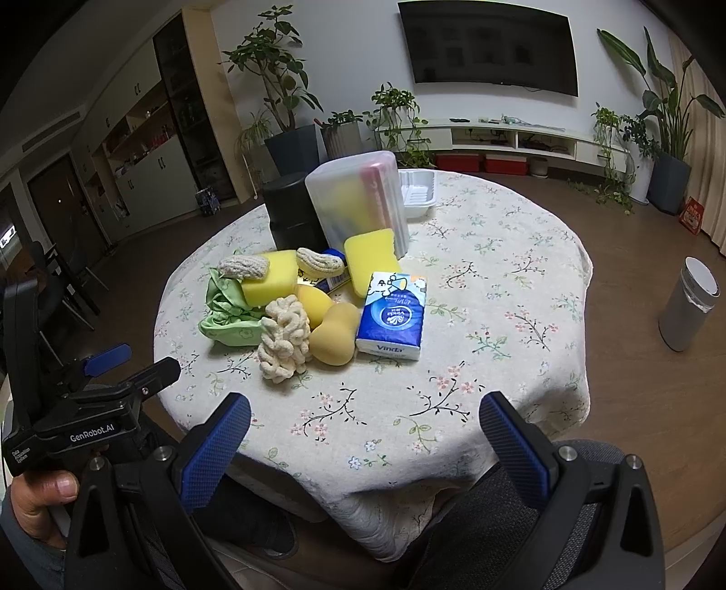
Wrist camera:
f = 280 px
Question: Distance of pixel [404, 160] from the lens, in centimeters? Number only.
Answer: 171.0

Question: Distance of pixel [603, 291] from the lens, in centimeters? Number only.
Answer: 80.0

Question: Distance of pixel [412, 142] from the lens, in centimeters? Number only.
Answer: 163.3

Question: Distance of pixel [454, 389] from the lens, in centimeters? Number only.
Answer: 20.4

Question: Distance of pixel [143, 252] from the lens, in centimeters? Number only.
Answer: 226.8

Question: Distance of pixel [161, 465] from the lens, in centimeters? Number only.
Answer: 5.6

